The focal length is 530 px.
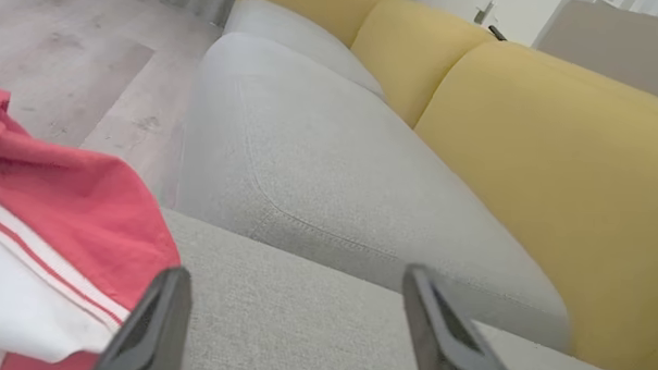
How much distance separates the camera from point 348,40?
9.212 ft

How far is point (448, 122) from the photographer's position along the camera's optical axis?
154.5 cm

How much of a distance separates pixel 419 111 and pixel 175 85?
2.893 feet

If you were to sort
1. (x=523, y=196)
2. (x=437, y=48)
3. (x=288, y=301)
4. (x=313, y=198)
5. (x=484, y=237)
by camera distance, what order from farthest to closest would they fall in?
(x=437, y=48) → (x=523, y=196) → (x=484, y=237) → (x=313, y=198) → (x=288, y=301)

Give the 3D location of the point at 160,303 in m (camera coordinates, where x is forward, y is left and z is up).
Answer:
(0.090, 0.030, -0.021)

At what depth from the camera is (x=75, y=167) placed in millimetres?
241

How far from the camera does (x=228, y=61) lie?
1.206 metres

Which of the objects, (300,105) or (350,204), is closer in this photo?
(350,204)

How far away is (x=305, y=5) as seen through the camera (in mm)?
2776

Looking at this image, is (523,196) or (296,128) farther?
(523,196)

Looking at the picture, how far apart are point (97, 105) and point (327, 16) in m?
1.594

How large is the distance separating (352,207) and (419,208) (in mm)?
137

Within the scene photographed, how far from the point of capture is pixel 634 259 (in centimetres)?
81.0

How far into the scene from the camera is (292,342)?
31.1 cm

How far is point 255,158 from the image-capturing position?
0.708 m

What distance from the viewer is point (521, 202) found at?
3.595ft

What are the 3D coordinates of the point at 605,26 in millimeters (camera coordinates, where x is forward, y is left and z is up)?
(1626, -796, 454)

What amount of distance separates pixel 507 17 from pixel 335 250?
5.980 ft

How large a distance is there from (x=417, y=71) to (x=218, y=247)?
1589mm

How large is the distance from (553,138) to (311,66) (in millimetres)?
609

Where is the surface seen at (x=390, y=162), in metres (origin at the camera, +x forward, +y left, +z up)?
(0.894, -0.101, 0.035)

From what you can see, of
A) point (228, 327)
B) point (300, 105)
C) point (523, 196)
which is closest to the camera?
point (228, 327)

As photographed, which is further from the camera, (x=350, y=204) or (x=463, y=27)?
(x=463, y=27)
